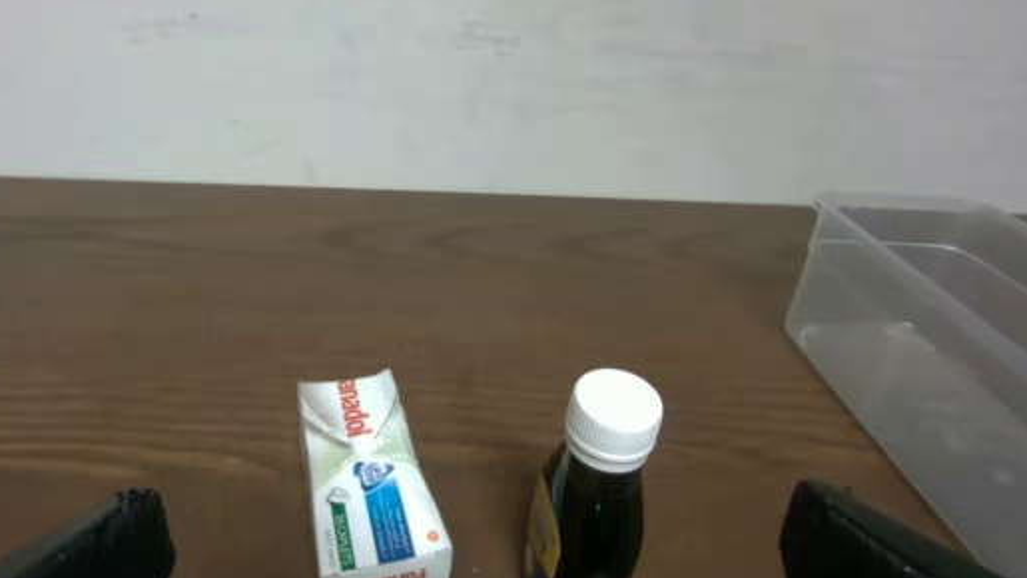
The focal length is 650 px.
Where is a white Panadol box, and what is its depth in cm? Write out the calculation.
Location: (383, 547)
Edges: (312, 498), (423, 481)
Apparent size = sqrt((423 - 312)**2 + (498 - 481)**2) = 112 px
True size ~ 4.6 cm
Distance from the camera = focal length * true size / apparent size = 650 * 4.6 / 112 = 26.7 cm
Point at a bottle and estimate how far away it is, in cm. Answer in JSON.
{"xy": [583, 543], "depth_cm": 22.0}
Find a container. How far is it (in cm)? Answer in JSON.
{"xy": [942, 319], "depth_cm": 31.3}
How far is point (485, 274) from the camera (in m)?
0.497
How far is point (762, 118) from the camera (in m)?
0.602
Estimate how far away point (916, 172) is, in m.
0.644
